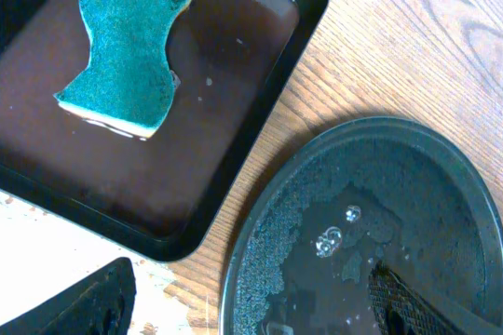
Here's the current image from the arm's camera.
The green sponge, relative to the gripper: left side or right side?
Left.

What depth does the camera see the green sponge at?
20.4 cm.

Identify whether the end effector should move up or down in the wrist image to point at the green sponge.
Up.

